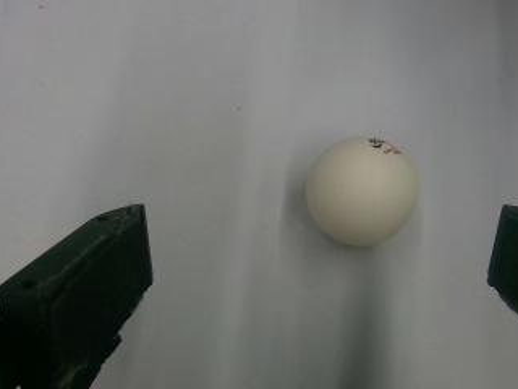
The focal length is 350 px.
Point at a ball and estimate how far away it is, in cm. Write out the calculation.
Location: (361, 190)
Opposite edges: (306, 191), (416, 191)
Apparent size = 416 - 306 = 110 px
Real size ≈ 3.8 cm
Depth = focal length · real size / apparent size = 350 · 3.8 / 110 = 12.1 cm
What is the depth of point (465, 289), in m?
0.140
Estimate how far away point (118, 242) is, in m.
0.074
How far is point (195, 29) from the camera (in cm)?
18.2
